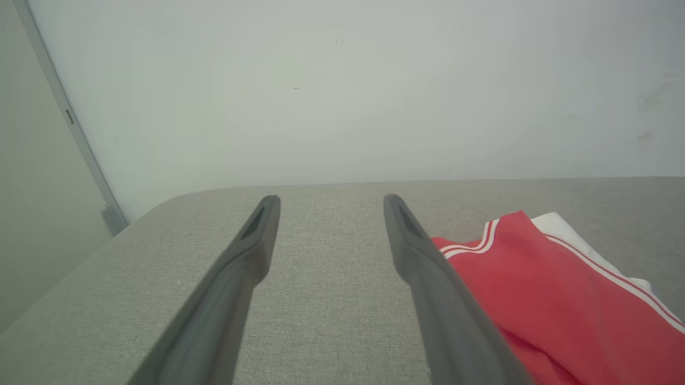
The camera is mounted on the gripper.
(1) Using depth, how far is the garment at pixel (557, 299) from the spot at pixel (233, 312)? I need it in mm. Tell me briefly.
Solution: 206 mm
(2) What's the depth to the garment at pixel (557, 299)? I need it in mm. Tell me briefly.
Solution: Depth: 168 mm.
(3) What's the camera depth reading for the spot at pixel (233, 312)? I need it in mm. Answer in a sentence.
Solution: The camera is 65 mm from the spot at pixel (233, 312).
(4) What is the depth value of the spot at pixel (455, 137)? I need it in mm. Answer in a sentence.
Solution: The spot at pixel (455, 137) sits about 643 mm away.
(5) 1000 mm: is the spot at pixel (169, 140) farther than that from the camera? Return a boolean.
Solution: false
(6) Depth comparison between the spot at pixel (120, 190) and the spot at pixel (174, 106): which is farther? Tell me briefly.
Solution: Probably the spot at pixel (120, 190).
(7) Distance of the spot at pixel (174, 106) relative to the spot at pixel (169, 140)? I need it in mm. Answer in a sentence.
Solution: I'd say 100 mm.
